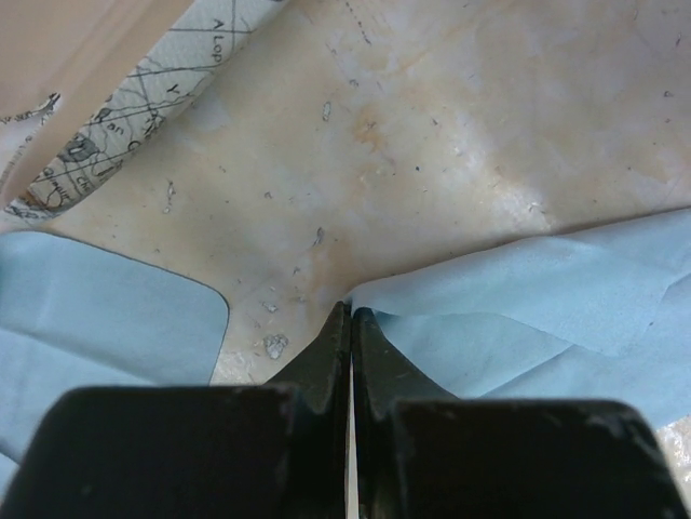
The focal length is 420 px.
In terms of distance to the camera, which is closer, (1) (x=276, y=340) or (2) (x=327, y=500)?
(2) (x=327, y=500)

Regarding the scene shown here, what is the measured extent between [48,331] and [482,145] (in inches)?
6.65

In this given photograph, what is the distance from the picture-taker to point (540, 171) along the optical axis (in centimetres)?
14.7

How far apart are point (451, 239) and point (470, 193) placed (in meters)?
0.017

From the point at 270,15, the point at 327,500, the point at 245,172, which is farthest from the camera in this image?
the point at 245,172

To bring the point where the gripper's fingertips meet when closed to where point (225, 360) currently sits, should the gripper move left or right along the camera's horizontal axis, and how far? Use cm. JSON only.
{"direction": "left", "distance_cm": 4.7}

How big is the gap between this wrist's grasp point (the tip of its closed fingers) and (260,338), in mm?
36

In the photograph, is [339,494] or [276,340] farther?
[276,340]

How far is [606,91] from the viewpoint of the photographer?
5.64 inches

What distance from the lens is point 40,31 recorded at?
5.41 inches

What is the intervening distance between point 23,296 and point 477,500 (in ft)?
0.570

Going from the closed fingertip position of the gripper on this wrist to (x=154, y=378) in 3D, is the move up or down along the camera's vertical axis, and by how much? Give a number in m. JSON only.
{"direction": "down", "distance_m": 0.025}

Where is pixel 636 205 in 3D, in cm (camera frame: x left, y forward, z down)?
(-10.2, 14.9, -1.9)

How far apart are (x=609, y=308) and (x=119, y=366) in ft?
0.592

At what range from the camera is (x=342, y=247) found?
0.492ft

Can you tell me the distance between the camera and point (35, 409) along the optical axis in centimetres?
15.5

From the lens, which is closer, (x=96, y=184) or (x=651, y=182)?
(x=96, y=184)

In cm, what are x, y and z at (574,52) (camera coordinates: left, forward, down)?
(-7.6, 14.1, -7.0)

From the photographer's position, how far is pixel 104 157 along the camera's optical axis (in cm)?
9.5

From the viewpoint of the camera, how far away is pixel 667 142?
14.6cm

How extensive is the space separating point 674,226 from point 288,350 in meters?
0.145

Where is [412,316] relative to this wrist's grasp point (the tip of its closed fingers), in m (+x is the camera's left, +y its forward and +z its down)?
(-0.021, 0.004, 0.001)

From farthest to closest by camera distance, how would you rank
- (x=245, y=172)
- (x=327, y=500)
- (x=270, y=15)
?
1. (x=245, y=172)
2. (x=270, y=15)
3. (x=327, y=500)

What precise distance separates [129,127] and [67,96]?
70 millimetres

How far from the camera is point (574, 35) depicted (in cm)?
14.1

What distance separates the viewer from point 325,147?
145 mm

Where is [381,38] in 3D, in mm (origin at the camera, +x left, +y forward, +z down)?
(-10, 140, -74)
